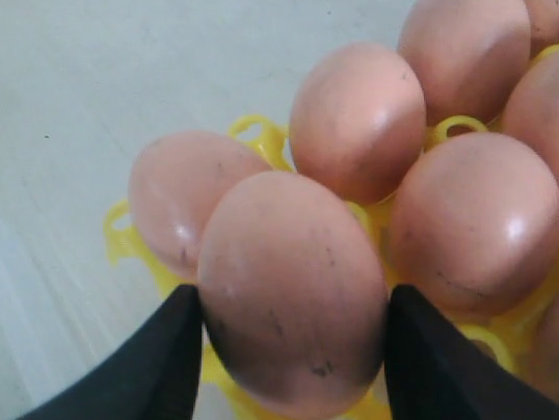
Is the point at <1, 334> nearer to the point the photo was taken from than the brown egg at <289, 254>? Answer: no
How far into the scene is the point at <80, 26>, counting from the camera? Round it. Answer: about 30 cm
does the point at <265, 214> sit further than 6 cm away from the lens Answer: yes
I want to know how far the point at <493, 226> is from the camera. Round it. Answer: about 12 cm
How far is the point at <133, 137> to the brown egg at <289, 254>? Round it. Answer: about 17 cm
